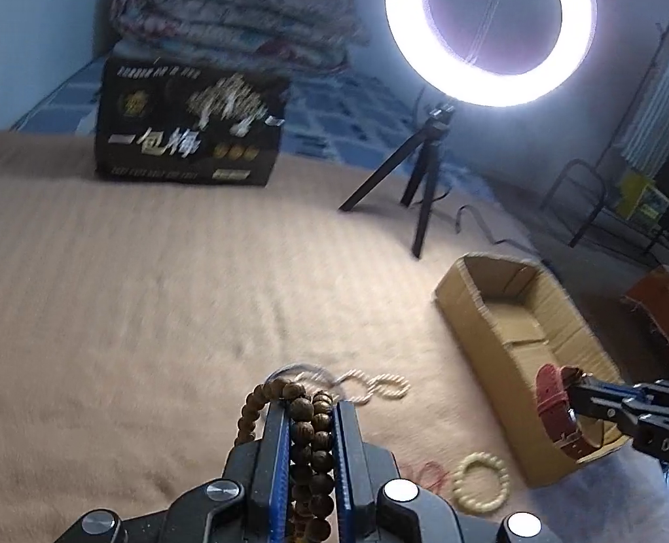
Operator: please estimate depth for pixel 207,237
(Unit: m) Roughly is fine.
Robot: The camera is 0.42 m from pixel 207,237.
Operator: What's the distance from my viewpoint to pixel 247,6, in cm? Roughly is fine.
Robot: Around 91 cm.
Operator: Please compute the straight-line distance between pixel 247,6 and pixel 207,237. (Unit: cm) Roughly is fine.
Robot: approx 86 cm
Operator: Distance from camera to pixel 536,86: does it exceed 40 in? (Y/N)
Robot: N
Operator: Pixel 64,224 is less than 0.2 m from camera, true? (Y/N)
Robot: N
